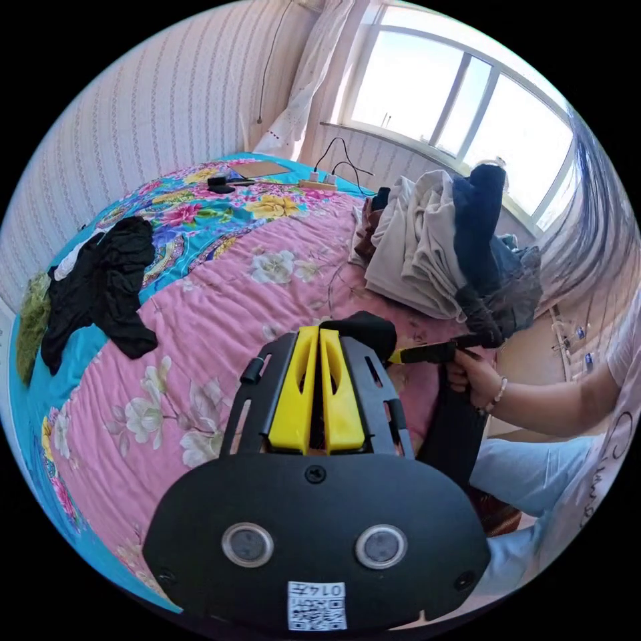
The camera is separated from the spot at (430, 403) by fifteen inches.
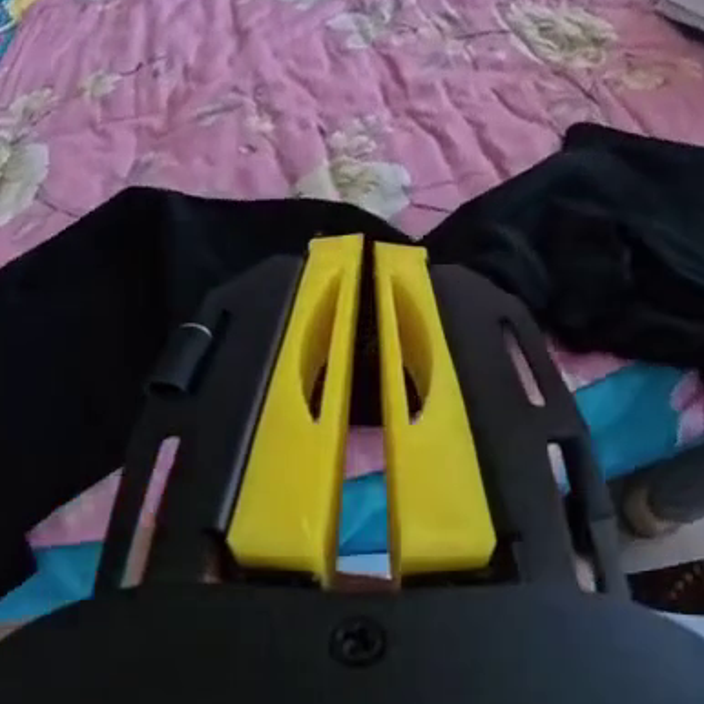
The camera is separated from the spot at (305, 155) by nineteen inches.
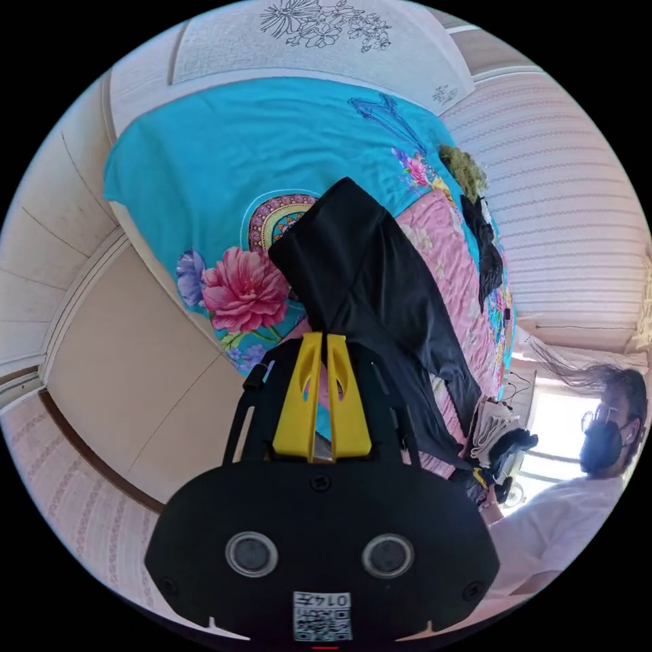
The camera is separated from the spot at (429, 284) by eighteen inches.
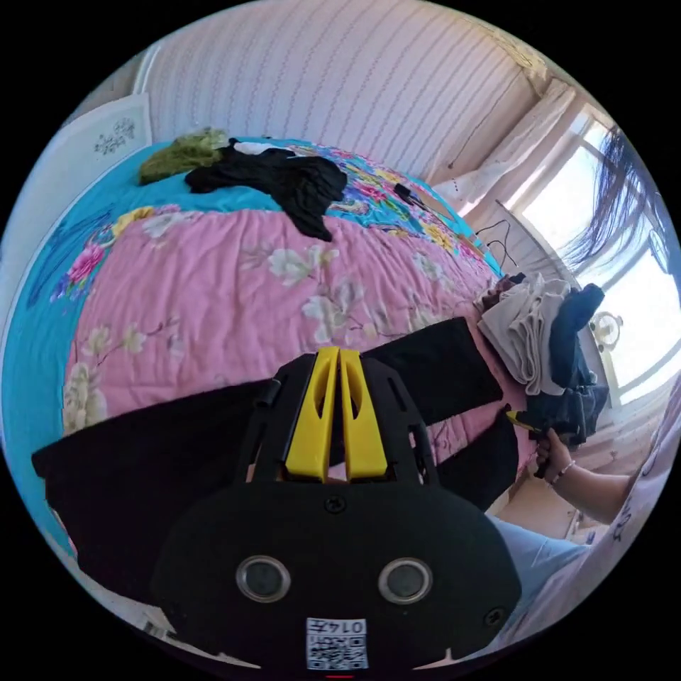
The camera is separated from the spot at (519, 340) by eighteen inches.
